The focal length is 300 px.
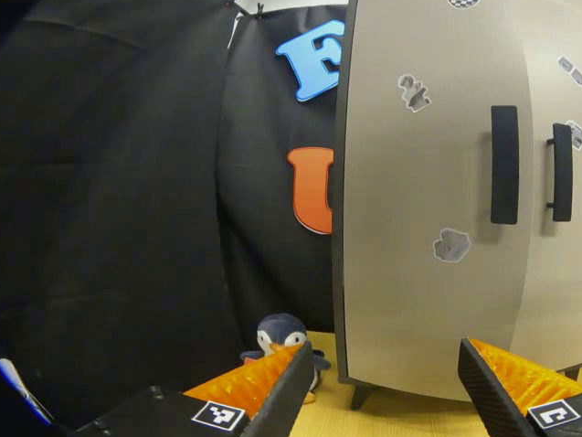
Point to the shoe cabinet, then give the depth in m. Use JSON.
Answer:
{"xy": [487, 178], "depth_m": 0.263}

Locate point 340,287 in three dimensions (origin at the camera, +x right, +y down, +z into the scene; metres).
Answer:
(0.067, 0.112, 0.404)

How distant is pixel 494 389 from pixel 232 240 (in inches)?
37.69

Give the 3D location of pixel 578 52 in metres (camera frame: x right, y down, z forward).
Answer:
(0.353, -0.275, 0.184)

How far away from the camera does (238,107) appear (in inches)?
36.83

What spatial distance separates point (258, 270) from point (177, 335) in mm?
378

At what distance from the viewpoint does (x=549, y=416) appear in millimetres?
41

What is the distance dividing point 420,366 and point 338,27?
115.6cm

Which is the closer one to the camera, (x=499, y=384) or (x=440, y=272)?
(x=499, y=384)

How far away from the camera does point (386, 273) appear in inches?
13.99

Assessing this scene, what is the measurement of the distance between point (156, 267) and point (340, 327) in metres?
0.587

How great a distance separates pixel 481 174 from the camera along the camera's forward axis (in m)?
0.267

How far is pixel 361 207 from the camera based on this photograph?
371 mm

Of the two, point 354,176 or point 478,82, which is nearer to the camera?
point 478,82

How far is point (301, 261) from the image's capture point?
0.940 m

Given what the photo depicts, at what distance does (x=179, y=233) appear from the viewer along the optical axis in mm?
833

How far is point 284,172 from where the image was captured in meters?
0.938

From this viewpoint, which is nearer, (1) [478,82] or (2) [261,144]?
(1) [478,82]
